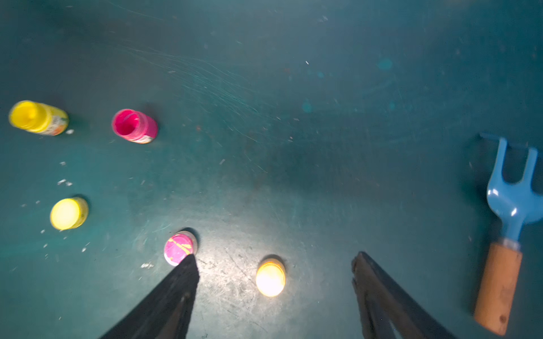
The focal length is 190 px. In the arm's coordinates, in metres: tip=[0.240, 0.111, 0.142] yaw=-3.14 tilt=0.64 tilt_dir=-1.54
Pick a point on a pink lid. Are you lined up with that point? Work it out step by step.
Pink lid: at (179, 248)
Spot straight below the gripper: (275, 224)
Gap right in the image ≈ -0.111 m
Gap up in the image ≈ -0.024 m
Image right, in the arm's axes = (cos(yaw), sin(yaw)) = (cos(-3.14), sin(-3.14)) = (-1.000, -0.002)
Image up, in the arm's axes = (-sin(yaw), cos(yaw)) = (0.002, -1.000)
Move = gap right · image right + gap up · image up = -0.111 · (-1.000, -0.002) + (-0.024) · (0.002, -1.000) = (0.111, 0.024) m
New position = tip + move = (0.240, 0.111) + (0.111, 0.024) = (0.351, 0.135) m
Length of the move = √(0.111² + 0.024²) = 0.114 m
Lined up (within 0.02 m)? 0.114 ≥ 0.02, so no
